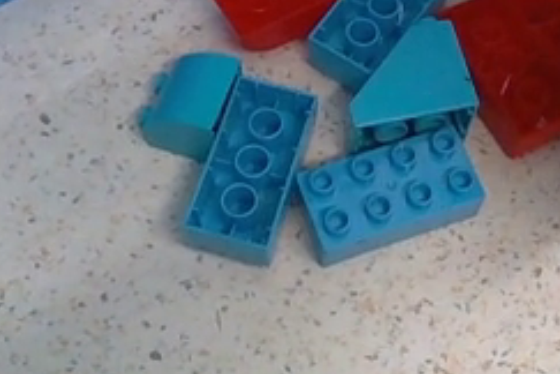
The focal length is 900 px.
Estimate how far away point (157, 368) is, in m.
0.311
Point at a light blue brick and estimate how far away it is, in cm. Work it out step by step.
Pixel: (250, 176)
Endpoints: (223, 255), (275, 85)
Span in the image = sqrt((275 - 223)^2 + (255 - 85)^2) = 178 px
True span: about 6.7 cm
Distance from the camera = focal length * true span / span in the image = 900 * 6.7 / 178 = 33.9 cm
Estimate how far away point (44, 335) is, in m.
0.314
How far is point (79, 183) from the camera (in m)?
0.341
